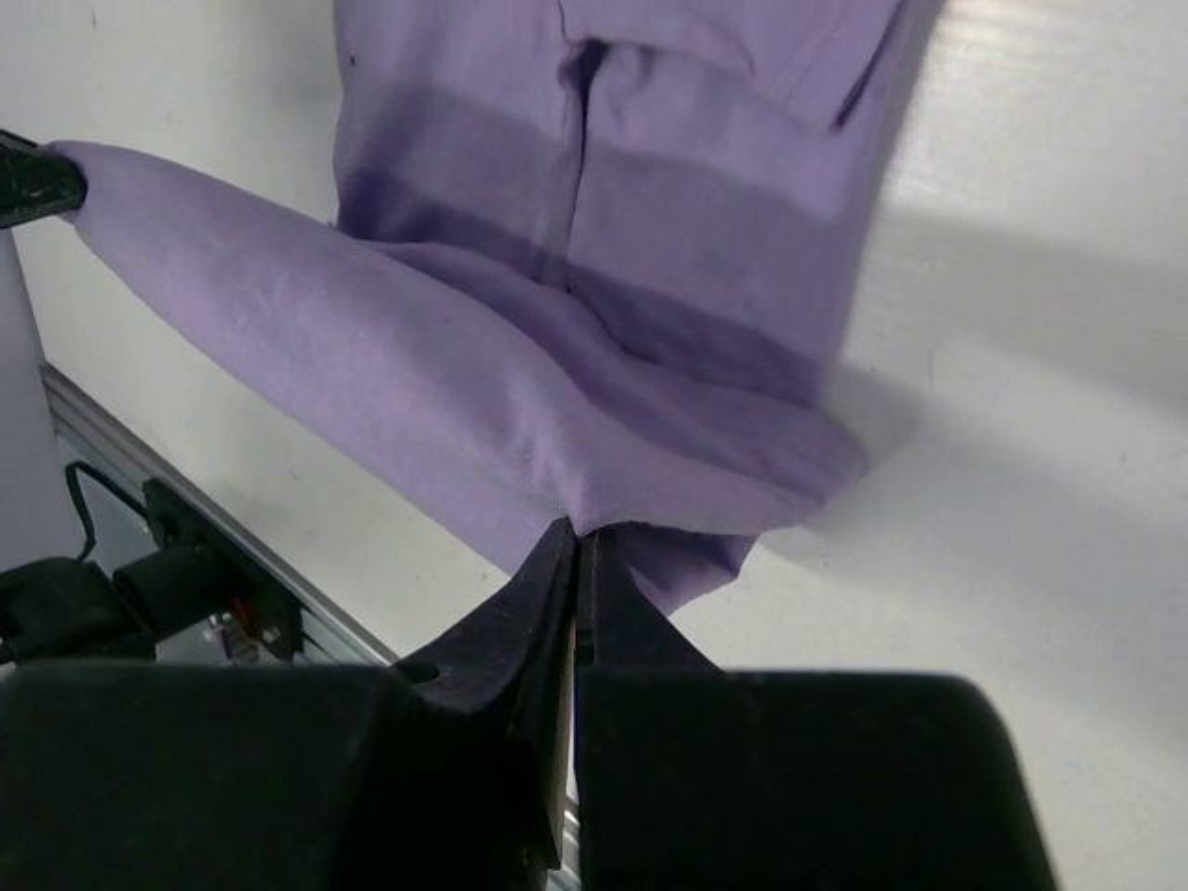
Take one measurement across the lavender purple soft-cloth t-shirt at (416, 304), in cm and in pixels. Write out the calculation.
Physical span ≈ 21.5 cm
Edges: (151, 304), (845, 304)
Span in the image = 845 − 151 = 694 px
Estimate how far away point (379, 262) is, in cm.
19.8
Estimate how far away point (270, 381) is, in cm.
20.3
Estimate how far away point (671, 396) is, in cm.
23.1
